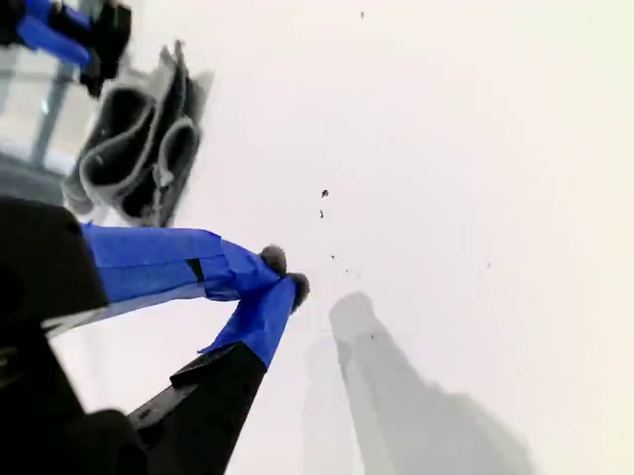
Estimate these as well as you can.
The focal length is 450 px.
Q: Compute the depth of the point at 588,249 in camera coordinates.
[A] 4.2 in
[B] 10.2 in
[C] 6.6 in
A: A
